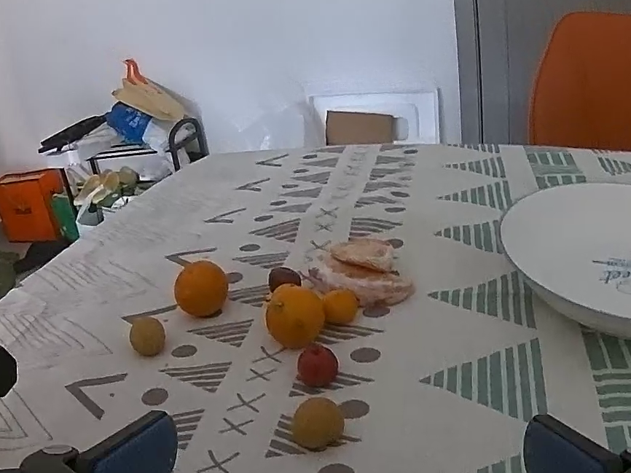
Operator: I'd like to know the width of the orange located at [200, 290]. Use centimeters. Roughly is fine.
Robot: 4
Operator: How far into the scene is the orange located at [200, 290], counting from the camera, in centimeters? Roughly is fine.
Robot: 38
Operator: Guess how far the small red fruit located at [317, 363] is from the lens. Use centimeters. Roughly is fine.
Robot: 31
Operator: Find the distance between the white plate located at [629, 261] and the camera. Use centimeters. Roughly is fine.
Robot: 38
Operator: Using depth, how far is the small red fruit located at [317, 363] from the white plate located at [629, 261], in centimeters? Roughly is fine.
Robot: 25
